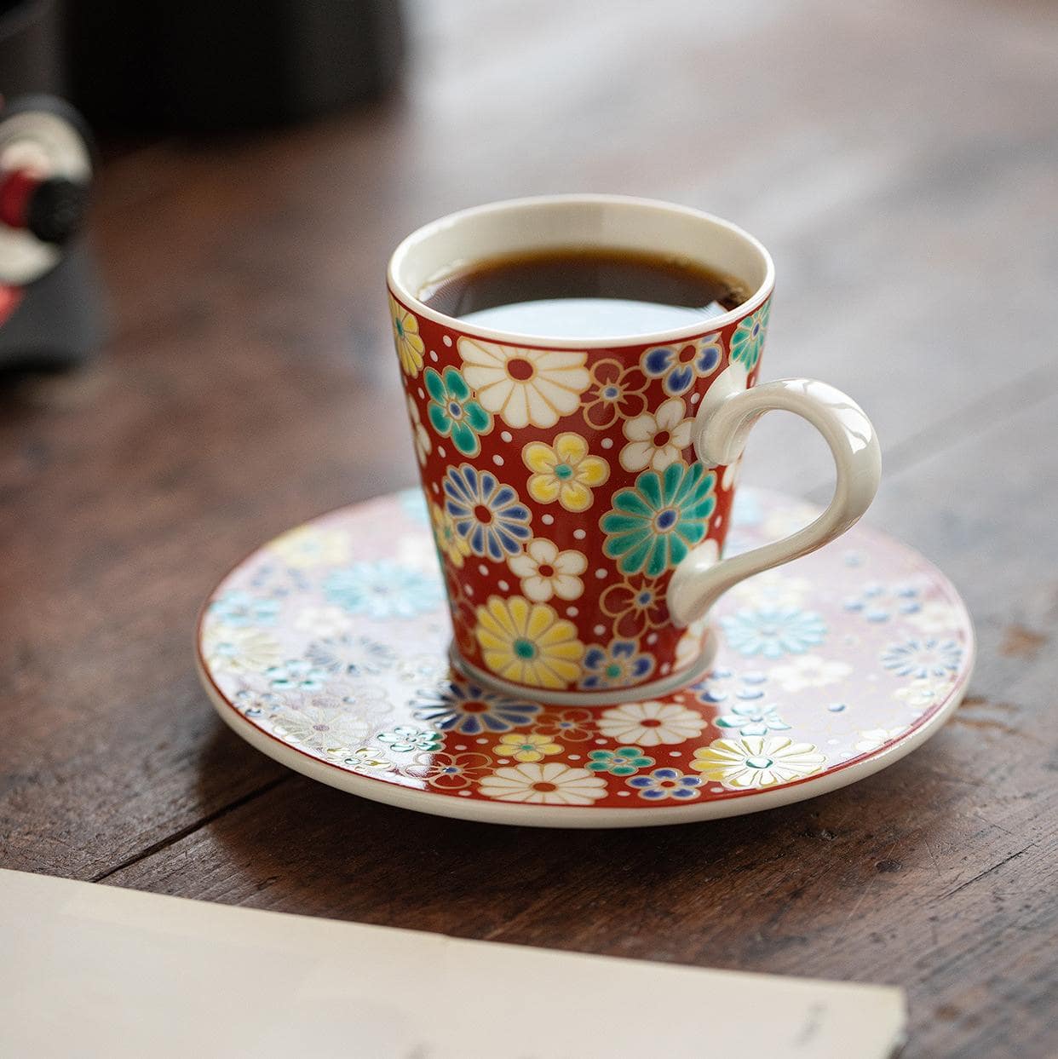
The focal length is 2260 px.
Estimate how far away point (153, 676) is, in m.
0.492
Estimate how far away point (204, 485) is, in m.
0.573
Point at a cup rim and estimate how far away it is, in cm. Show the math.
Pixel: (557, 339)
Opposite edges: (386, 273), (773, 282)
Apparent span = sqrt((773 - 386)^2 + (282 - 273)^2) = 387 px
Actual span: about 7.5 cm
Depth = focal length * actual span / apparent span = 2260 * 7.5 / 387 = 43.8 cm
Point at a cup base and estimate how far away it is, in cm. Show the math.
Pixel: (592, 696)
Opposite edges: (457, 668), (706, 672)
Apparent span = sqrt((706 - 457)^2 + (672 - 668)^2) = 249 px
Actual span: about 5.1 cm
Depth = focal length * actual span / apparent span = 2260 * 5.1 / 249 = 46.3 cm
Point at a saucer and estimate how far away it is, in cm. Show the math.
Pixel: (626, 762)
Opposite edges: (203, 672), (965, 688)
Apparent span = sqrt((965 - 203)^2 + (688 - 672)^2) = 762 px
Actual span: about 15.4 cm
Depth = focal length * actual span / apparent span = 2260 * 15.4 / 762 = 45.7 cm
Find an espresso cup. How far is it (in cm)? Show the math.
Pixel: (561, 445)
Opposite edges: (574, 195), (621, 699)
Apparent span = sqrt((621 - 574)^2 + (699 - 195)^2) = 506 px
Actual span: about 10.0 cm
Depth = focal length * actual span / apparent span = 2260 * 10.0 / 506 = 44.7 cm
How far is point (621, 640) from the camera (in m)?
0.455
